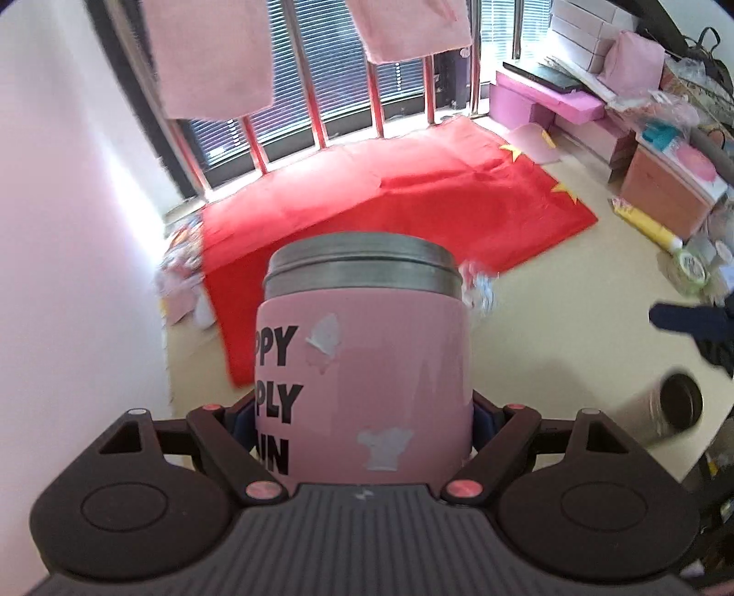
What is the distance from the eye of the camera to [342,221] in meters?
0.52

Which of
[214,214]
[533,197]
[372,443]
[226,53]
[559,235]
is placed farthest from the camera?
[214,214]

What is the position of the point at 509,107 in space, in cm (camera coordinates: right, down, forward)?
(33.5, -45.7, 65.0)

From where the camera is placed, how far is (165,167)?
0.62 m

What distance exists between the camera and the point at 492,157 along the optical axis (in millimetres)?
615

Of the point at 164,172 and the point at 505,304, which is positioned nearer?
the point at 505,304

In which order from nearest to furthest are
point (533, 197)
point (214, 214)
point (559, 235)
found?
point (559, 235), point (533, 197), point (214, 214)

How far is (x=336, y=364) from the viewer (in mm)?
94

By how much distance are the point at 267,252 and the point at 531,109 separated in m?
0.62

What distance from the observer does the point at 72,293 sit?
295mm

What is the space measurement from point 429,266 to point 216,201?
65.2cm

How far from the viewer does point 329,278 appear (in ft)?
0.33

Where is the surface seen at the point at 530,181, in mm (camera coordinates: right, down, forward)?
(310, -231, 563)

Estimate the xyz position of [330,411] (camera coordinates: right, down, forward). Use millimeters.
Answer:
(-10, 30, 93)

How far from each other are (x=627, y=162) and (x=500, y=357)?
57.2cm

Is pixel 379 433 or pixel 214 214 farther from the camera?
pixel 214 214

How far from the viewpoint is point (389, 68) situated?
25.80 inches

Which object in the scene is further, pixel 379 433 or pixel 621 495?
pixel 379 433

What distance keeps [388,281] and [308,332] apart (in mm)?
28

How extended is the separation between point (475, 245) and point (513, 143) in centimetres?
34.0

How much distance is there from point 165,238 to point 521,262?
2.275 feet

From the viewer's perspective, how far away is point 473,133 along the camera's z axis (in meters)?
0.67

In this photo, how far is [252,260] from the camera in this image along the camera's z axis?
496 mm
